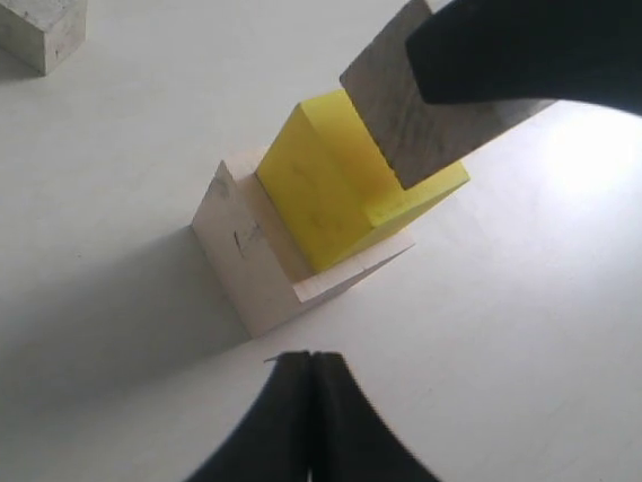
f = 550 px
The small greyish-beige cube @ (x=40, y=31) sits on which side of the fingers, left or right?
left

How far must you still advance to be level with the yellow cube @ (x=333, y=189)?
approx. 4.7 inches

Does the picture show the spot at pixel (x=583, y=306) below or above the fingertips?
above

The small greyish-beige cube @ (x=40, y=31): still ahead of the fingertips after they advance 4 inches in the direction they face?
yes

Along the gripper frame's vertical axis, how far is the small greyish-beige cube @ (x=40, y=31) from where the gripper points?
up by 2.9 inches

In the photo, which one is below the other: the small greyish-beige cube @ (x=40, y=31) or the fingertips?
the fingertips

